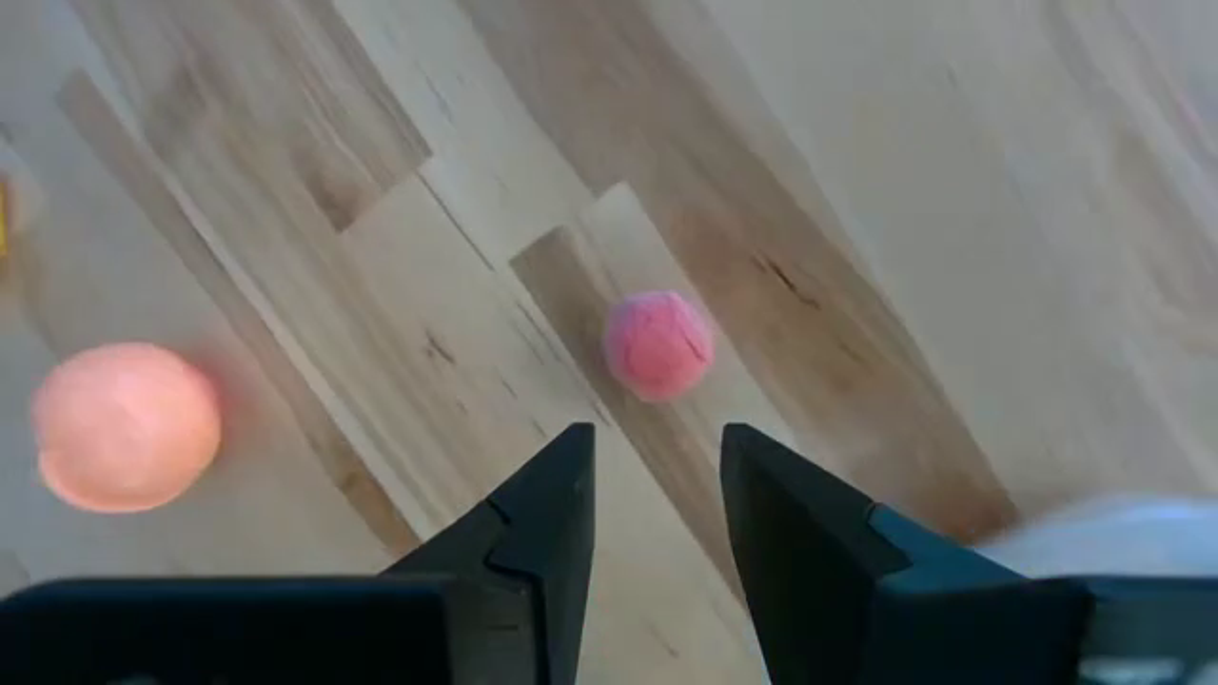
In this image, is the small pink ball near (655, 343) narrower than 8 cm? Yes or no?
yes
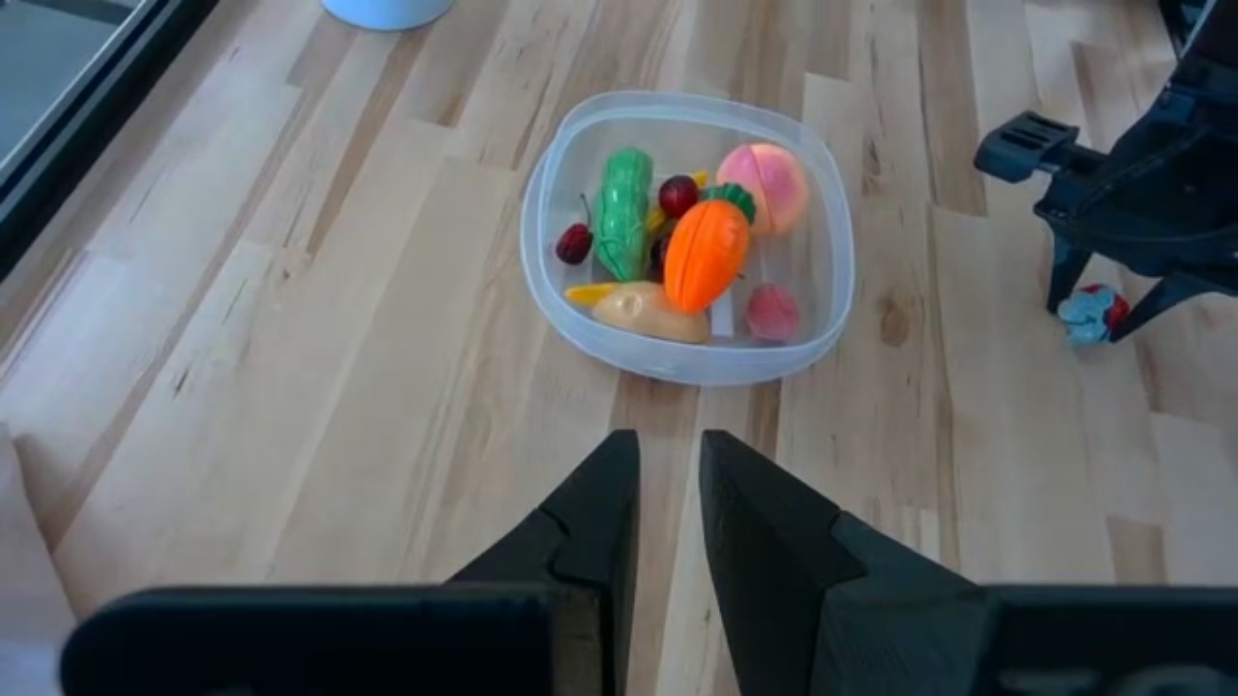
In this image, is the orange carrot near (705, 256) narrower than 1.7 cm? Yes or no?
no
